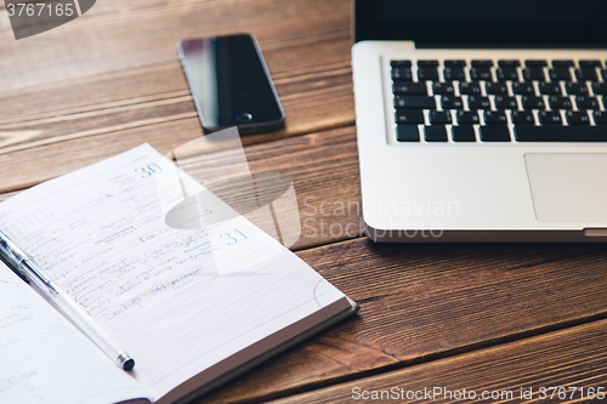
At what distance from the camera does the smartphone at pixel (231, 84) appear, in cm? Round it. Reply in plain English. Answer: Measured from the camera, the smartphone at pixel (231, 84) is 60 cm away.
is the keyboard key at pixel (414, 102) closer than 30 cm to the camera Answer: nope
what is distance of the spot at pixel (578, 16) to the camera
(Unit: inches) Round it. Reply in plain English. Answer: Along the camera's viewing axis, the spot at pixel (578, 16) is 23 in out.
